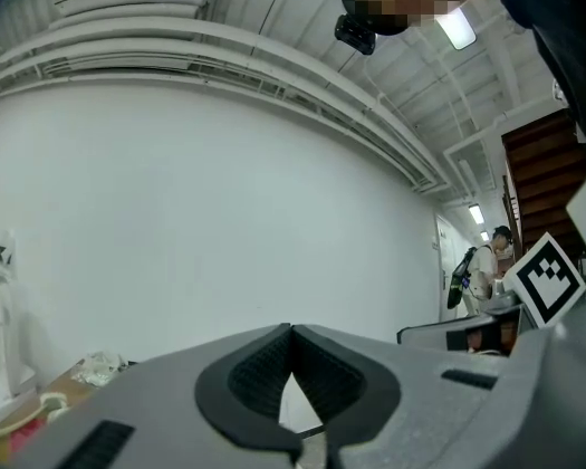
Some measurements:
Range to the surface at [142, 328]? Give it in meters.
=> 0.581 m from the camera.
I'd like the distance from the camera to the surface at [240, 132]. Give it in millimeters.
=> I'd say 1083 mm.
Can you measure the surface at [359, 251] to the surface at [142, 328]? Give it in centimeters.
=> About 152.9 cm apart.
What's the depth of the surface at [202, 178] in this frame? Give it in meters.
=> Estimated at 0.897 m.
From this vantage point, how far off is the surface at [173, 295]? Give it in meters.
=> The surface at [173, 295] sits about 0.697 m away.
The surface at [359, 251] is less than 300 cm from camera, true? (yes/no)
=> Yes
